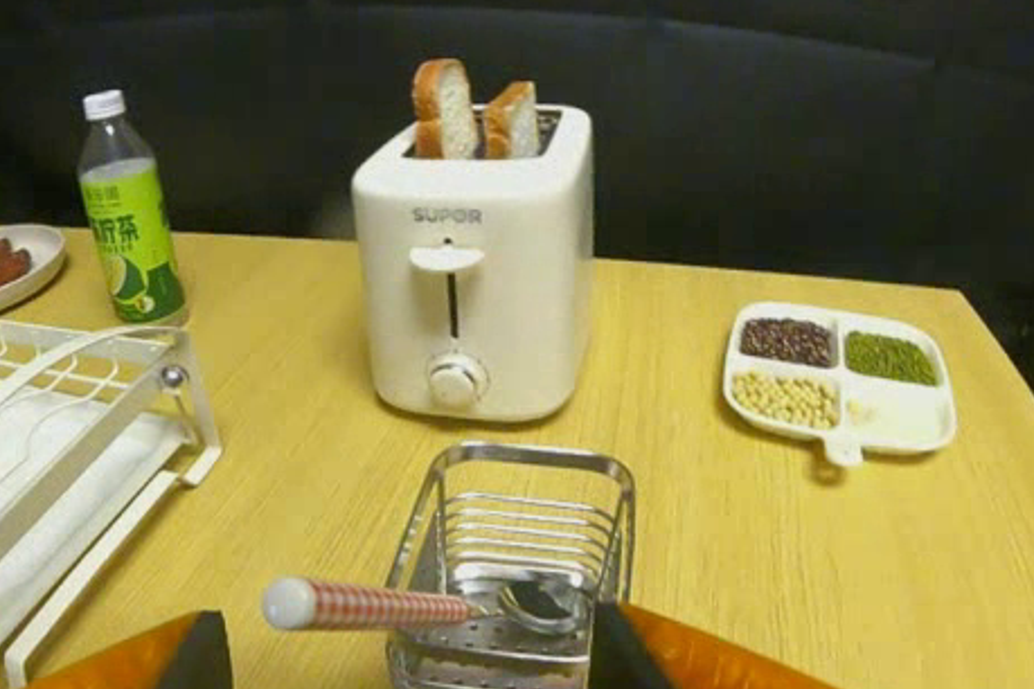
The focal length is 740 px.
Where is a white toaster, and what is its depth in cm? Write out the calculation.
Location: (469, 224)
Edge pixels: (361, 263), (591, 263)
Apparent span = 591 - 361 = 230 px
True span: about 12.7 cm
Depth = focal length * true span / apparent span = 740 * 12.7 / 230 = 40.9 cm
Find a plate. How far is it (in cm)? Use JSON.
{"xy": [39, 239], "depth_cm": 71.6}
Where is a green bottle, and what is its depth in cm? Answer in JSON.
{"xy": [118, 160], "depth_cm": 49.4}
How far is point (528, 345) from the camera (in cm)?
40.3
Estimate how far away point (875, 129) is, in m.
0.621
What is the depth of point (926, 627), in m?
0.250
